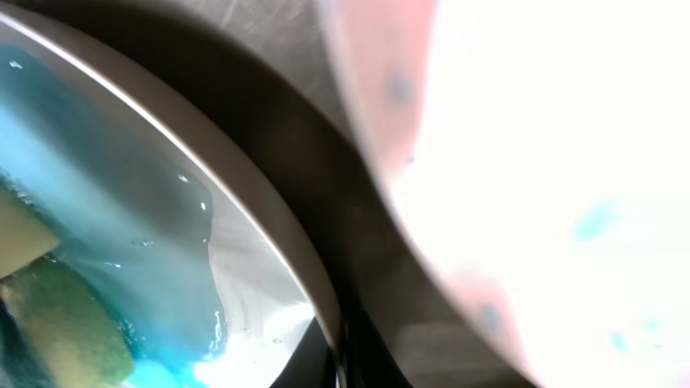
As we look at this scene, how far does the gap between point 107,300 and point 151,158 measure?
2.73 inches

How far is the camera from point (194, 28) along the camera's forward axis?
7.0 centimetres

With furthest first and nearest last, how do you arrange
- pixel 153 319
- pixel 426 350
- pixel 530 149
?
pixel 153 319 → pixel 426 350 → pixel 530 149

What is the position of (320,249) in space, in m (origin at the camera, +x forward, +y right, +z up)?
(0.090, -0.005, -0.015)

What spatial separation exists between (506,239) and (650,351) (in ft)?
0.137

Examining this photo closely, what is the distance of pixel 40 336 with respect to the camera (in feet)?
0.378

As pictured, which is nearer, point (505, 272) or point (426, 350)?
point (505, 272)

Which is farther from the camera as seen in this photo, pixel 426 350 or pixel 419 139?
pixel 426 350

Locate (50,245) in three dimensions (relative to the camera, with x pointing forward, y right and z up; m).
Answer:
(0.115, -0.097, -0.017)

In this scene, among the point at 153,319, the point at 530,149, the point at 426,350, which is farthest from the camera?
the point at 153,319

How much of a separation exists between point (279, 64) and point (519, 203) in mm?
54

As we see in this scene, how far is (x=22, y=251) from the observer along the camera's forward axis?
111mm

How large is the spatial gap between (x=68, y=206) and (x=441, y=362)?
120 mm

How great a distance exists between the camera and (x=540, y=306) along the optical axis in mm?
78

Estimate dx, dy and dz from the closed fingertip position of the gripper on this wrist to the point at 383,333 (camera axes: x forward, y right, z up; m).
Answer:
(0.005, 0.012, -0.005)

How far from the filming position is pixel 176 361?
0.131m

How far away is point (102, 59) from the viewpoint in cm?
7.6

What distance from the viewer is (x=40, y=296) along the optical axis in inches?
4.58

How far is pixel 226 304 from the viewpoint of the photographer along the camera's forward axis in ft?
0.354

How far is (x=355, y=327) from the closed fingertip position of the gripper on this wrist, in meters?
0.018

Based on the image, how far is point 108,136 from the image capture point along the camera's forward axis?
87 millimetres

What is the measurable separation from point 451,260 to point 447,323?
0.022 m

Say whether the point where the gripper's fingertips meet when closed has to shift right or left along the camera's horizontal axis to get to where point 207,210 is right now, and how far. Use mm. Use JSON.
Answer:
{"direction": "left", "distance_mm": 35}

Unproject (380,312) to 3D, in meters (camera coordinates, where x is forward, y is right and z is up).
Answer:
(0.096, 0.010, -0.033)

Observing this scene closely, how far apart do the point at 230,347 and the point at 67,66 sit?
0.308ft

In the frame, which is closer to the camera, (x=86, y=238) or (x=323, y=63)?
(x=323, y=63)

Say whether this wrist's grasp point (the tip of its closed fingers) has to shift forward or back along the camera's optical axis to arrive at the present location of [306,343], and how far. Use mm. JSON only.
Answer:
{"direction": "back", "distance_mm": 25}
